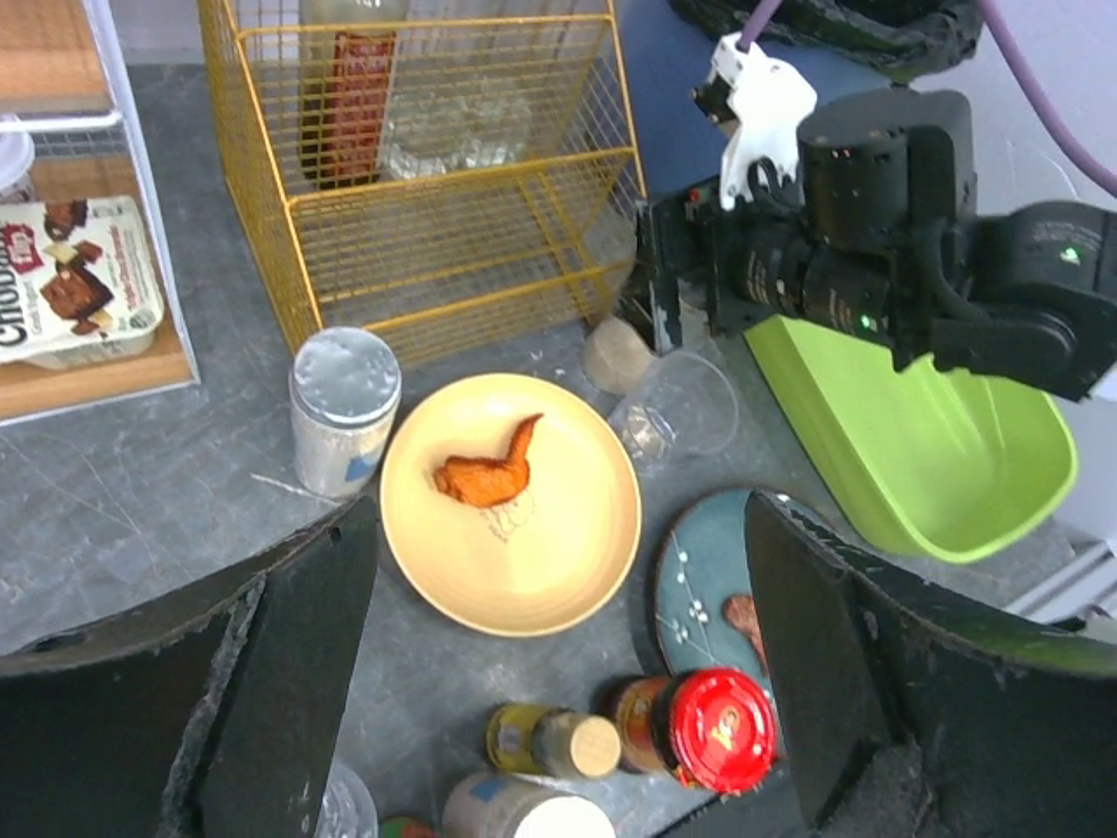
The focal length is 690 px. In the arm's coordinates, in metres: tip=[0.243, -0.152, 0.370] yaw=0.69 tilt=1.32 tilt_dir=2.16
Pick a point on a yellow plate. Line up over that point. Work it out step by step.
Yellow plate: at (520, 568)
Spot straight below the gripper: (383, 662)
Error right in the picture ≈ 0.093 m
Error up in the picture ≈ 0.070 m
Picture right, in the arm's axes = (cos(yaw), sin(yaw)) = (cos(0.69), sin(0.69)) = (0.771, 0.637)
Picture up, in the arm's axes = (-sin(yaw), cos(yaw)) = (-0.637, 0.771)
Move = error right × picture right + error up × picture up = 0.093 × (0.771, 0.637) + 0.070 × (-0.637, 0.771) = (0.027, 0.113) m
Target = tip + move = (0.243, -0.152) + (0.027, 0.113) = (0.270, -0.039) m
Length of the move = √(0.027² + 0.113²) = 0.116 m
Lined up already (within 0.02 m)? 0.116 ≥ 0.02, so no
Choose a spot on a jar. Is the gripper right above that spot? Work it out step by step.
Jar: at (346, 383)
Spot straight below the gripper: (383, 662)
Error right in the picture ≈ -0.048 m
Error up in the picture ≈ 0.128 m
Picture right, in the arm's axes = (cos(yaw), sin(yaw)) = (cos(0.69), sin(0.69)) = (0.771, 0.637)
Picture up, in the arm's axes = (-sin(yaw), cos(yaw)) = (-0.637, 0.771)
Move = error right × picture right + error up × picture up = -0.048 × (0.771, 0.637) + 0.128 × (-0.637, 0.771) = (-0.119, 0.068) m
Target = tip + move = (0.243, -0.152) + (-0.119, 0.068) = (0.124, -0.084) m
Length of the move = √((-0.119)² + 0.068²) = 0.137 m
Lined up (within 0.02 m)? 0.137 ≥ 0.02, so no
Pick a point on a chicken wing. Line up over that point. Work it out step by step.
Chicken wing: at (479, 480)
Spot straight below the gripper: (383, 662)
Error right in the picture ≈ 0.053 m
Error up in the picture ≈ 0.125 m
Picture right, in the arm's axes = (cos(yaw), sin(yaw)) = (cos(0.69), sin(0.69)) = (0.771, 0.637)
Picture up, in the arm's axes = (-sin(yaw), cos(yaw)) = (-0.637, 0.771)
Move = error right × picture right + error up × picture up = 0.053 × (0.771, 0.637) + 0.125 × (-0.637, 0.771) = (-0.039, 0.130) m
Target = tip + move = (0.243, -0.152) + (-0.039, 0.130) = (0.204, -0.022) m
Length of the move = √((-0.039)² + 0.130²) = 0.136 m
Lined up already (within 0.02 m)? 0.136 ≥ 0.02, so no
